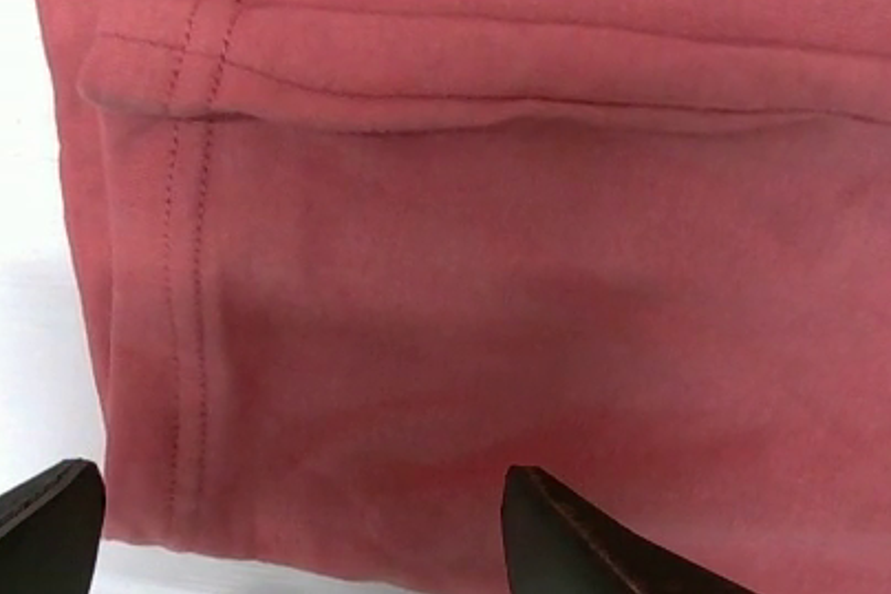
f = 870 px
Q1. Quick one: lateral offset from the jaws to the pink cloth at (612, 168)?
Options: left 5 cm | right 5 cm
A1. right 5 cm

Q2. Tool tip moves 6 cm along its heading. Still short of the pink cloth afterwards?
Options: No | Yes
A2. No

